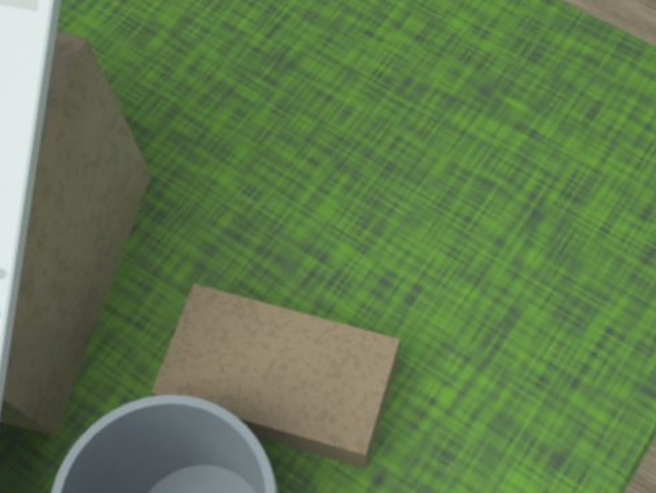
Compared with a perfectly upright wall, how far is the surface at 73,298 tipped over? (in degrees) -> Around 0 degrees.
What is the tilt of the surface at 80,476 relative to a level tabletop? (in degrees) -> Around 88 degrees.
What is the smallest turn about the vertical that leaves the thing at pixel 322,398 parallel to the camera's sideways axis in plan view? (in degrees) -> Around 17 degrees.
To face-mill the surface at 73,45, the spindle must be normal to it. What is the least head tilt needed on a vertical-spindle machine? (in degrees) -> Around 1 degree.
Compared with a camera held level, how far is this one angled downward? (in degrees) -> Around 64 degrees.
